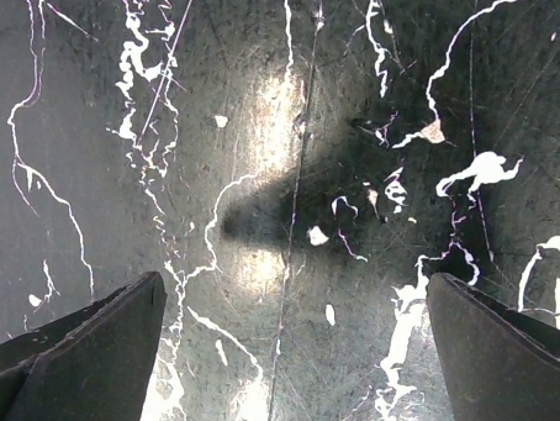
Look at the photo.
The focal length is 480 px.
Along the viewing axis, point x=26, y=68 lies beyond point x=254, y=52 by 3 cm.
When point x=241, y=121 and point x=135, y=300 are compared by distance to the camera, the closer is point x=135, y=300.
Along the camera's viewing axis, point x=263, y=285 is 17 cm out.
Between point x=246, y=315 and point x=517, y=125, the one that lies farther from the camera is point x=246, y=315.
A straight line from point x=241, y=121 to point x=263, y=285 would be 6 cm long.
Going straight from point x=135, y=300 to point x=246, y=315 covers 6 cm.
